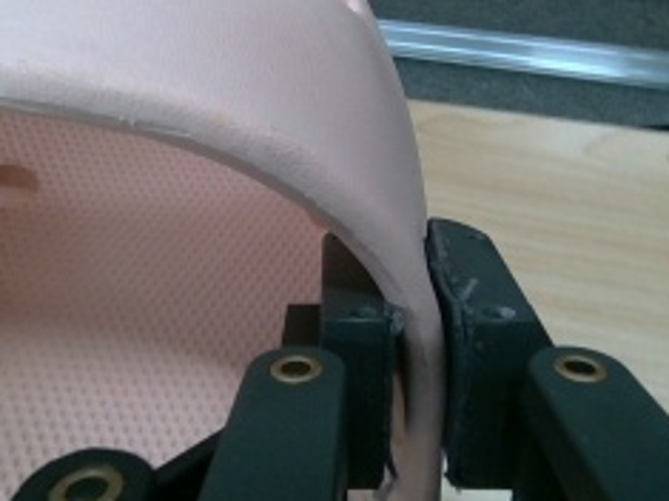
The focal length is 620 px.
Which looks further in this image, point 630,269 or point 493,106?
point 493,106

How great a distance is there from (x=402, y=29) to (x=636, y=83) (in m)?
0.466

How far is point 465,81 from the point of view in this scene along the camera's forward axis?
1.196 meters

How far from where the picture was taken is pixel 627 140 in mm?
330

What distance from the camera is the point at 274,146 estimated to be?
0.239 ft

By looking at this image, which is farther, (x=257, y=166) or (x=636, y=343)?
(x=636, y=343)

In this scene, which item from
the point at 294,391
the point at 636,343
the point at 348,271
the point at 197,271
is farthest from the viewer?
the point at 636,343

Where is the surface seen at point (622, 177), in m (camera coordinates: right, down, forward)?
(0.151, -0.038, 0.319)

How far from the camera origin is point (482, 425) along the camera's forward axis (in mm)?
79

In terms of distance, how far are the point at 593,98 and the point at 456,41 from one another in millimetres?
290

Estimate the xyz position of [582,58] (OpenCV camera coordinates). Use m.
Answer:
(0.480, -0.373, 1.175)

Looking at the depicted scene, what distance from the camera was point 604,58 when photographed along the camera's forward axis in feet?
3.830

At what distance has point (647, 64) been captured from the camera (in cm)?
114.7

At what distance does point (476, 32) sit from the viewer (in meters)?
1.237

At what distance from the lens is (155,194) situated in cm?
16.8

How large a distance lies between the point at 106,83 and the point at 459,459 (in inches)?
2.48

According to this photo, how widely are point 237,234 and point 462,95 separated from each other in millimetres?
1095
